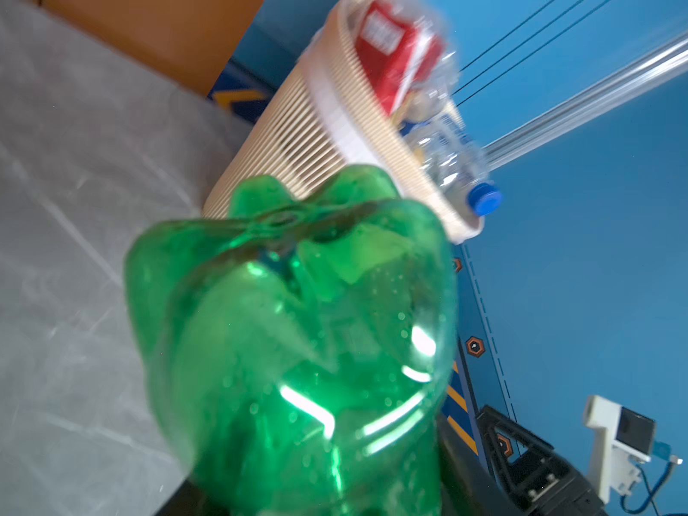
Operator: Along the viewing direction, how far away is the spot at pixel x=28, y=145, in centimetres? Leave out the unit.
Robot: 29.0
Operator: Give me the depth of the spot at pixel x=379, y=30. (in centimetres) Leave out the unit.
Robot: 18.7
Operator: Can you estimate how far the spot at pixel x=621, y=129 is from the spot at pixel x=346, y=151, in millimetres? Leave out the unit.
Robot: 674
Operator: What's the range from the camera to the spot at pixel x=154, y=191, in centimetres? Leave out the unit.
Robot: 36.9
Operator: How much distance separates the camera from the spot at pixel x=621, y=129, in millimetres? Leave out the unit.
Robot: 586
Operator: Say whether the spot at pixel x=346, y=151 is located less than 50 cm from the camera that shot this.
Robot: yep
